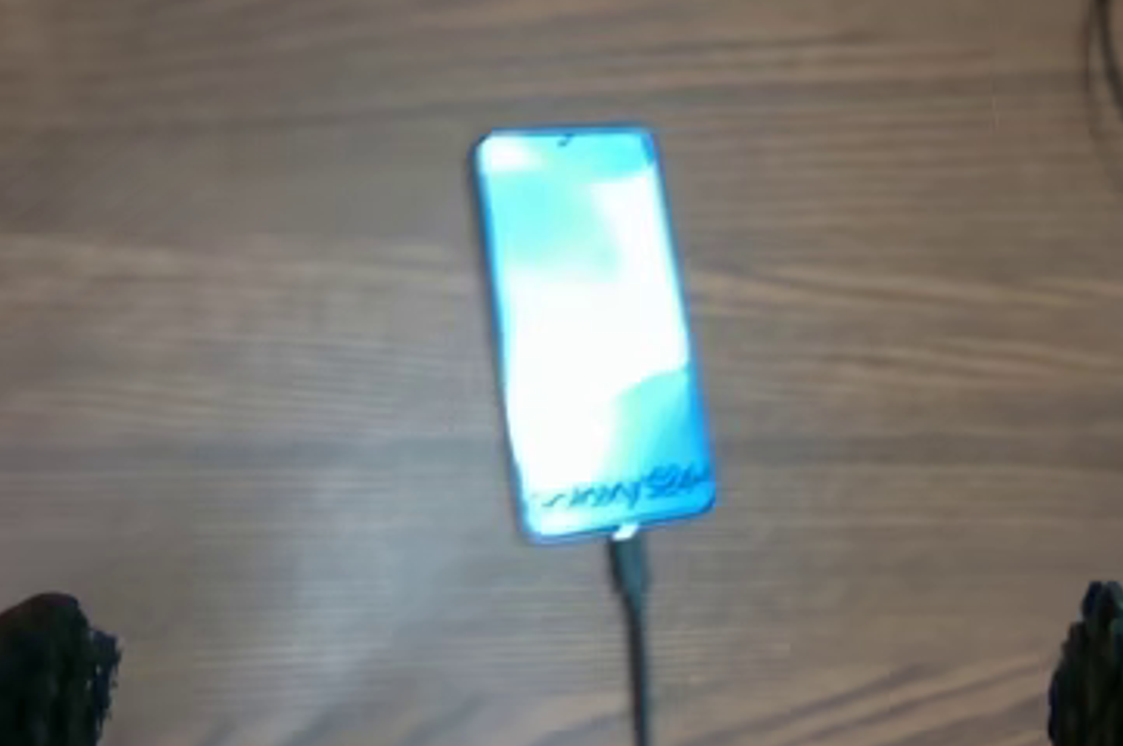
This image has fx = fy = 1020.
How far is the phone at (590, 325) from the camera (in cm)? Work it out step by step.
Actual size ≈ 15.9 cm
Endpoints: (559, 128), (623, 530)
Size in pixels = √((623 - 559)² + (530 - 128)²) = 407 px
Distance from the camera = focal length · actual size / size in pixels = 1020 · 15.9 / 407 = 39.8 cm
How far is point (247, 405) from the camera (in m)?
0.352
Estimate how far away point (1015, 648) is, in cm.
41.6
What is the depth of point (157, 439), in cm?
34.1
